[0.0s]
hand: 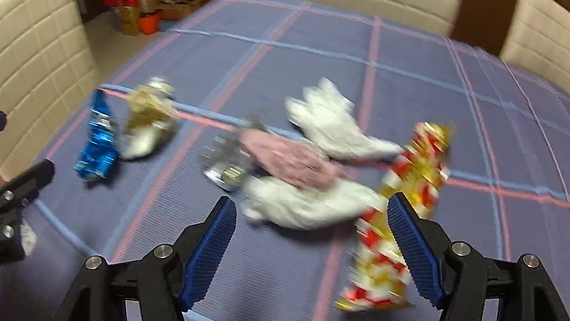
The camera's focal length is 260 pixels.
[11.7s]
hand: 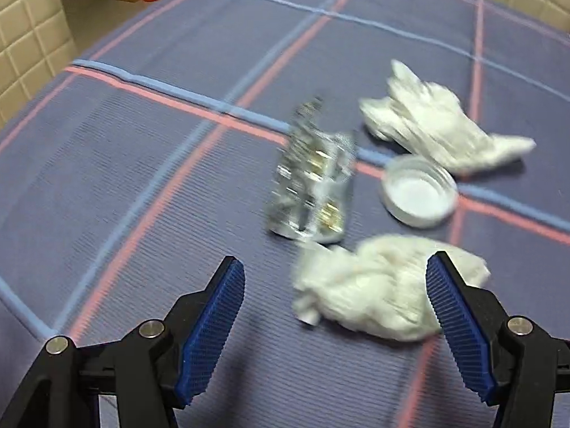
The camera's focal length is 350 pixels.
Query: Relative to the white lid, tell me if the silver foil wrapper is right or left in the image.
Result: left
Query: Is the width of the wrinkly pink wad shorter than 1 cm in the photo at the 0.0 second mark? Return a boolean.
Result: false
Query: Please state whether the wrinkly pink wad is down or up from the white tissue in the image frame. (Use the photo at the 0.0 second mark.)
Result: up
